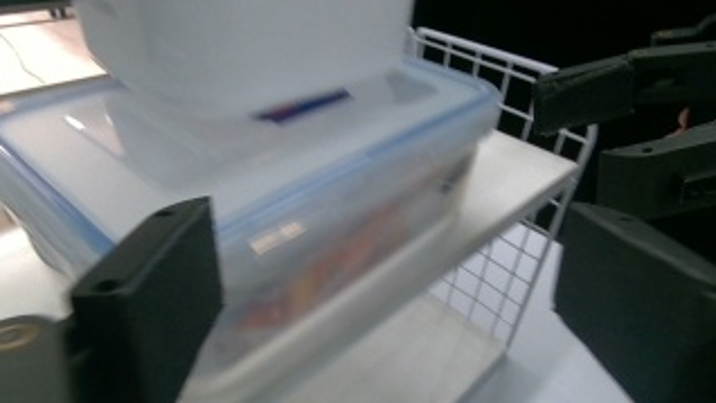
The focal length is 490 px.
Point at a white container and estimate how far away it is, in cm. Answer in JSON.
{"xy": [230, 43], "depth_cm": 15.3}
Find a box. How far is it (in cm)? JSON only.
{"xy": [329, 174], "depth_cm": 16.1}
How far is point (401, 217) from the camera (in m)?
0.210
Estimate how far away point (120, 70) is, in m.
0.179
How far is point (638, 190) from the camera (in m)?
0.148
